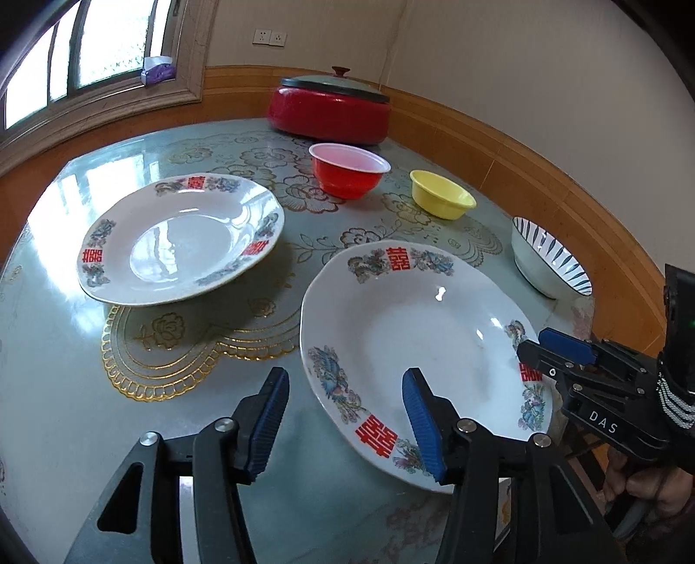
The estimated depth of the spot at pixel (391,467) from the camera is 11 cm.
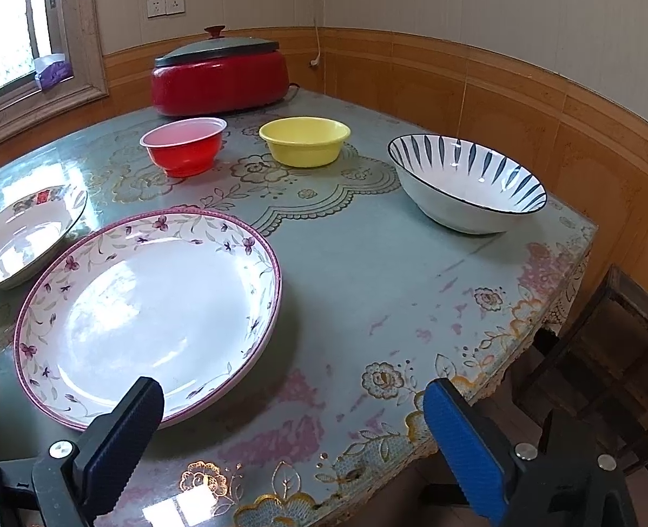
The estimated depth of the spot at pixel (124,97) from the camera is 112 cm.
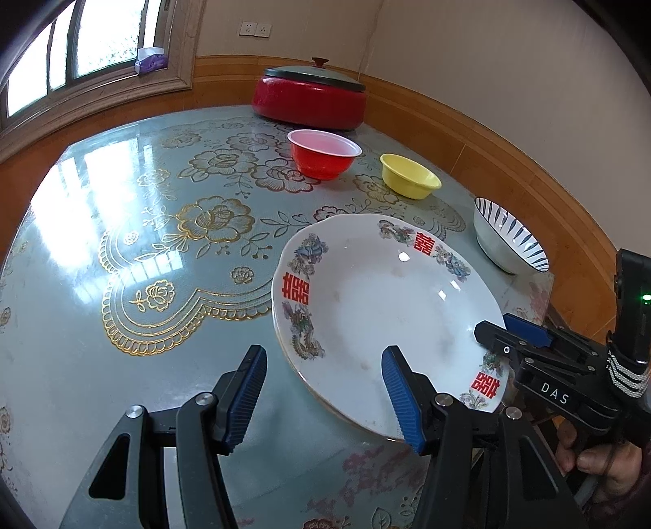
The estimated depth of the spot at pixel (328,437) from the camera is 15 cm.
